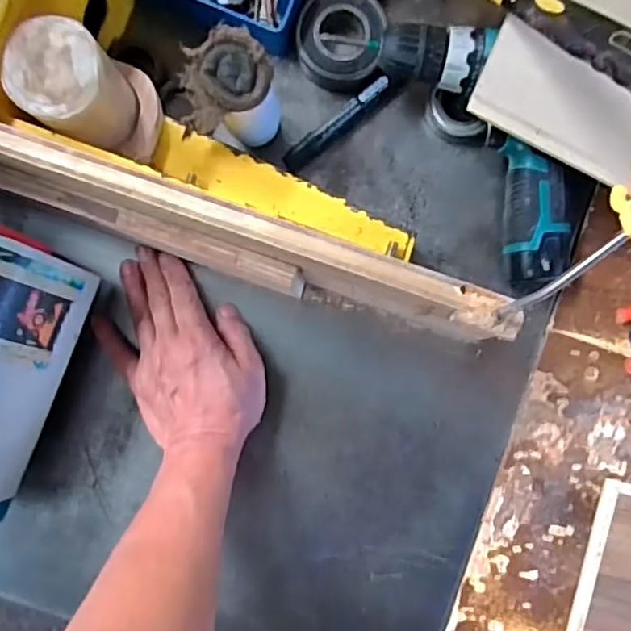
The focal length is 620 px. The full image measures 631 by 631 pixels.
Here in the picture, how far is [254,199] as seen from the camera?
19.24 inches

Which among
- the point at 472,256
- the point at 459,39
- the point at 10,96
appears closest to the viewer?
the point at 10,96

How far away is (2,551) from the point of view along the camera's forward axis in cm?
51.6

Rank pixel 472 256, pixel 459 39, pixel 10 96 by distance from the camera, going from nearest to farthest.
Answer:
pixel 10 96 < pixel 459 39 < pixel 472 256

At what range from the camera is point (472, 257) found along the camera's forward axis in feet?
1.723

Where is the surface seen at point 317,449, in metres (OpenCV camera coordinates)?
(0.003, 0.114, 0.511)

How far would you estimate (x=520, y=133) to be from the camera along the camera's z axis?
45.8 cm

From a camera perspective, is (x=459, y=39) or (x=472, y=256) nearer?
(x=459, y=39)

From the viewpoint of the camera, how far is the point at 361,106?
0.527 meters

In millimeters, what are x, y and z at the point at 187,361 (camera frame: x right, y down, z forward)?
(-97, 38, 483)

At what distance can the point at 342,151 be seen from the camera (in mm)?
539

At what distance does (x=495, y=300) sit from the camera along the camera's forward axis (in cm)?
38.3

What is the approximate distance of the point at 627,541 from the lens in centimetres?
48.4

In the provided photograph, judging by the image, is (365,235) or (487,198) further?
(487,198)

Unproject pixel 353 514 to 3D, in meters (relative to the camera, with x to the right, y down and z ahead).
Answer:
(0.034, 0.170, 0.508)

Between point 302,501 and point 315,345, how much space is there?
0.437ft

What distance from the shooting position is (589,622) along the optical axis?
48.3cm

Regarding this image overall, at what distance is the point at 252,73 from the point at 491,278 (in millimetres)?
249

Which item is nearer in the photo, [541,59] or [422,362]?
[541,59]

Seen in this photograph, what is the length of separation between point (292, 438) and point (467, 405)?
152 mm

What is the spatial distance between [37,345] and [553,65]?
422 millimetres

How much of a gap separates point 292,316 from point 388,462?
14.8 cm
